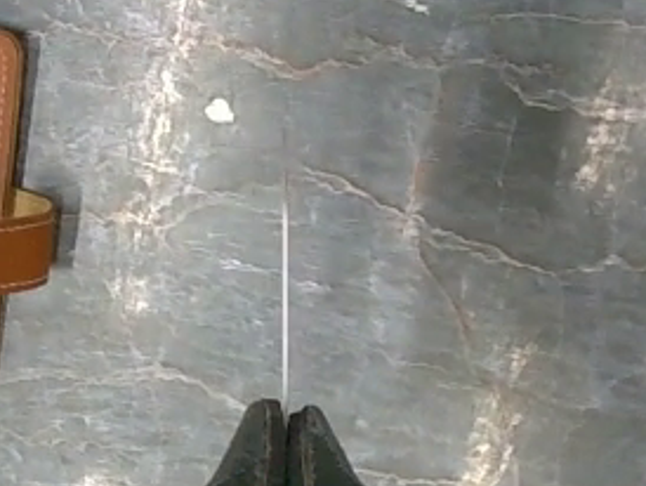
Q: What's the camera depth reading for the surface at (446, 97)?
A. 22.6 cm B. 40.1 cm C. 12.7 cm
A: A
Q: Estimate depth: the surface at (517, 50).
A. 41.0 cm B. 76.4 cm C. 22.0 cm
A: C
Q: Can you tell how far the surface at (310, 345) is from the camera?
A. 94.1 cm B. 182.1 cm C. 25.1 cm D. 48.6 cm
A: C
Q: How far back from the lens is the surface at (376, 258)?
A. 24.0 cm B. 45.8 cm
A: A
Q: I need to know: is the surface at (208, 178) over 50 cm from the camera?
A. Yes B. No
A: B
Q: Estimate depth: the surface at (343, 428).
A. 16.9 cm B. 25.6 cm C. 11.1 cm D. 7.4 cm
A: B
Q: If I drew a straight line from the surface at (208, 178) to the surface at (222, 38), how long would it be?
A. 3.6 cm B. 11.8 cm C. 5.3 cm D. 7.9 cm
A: A
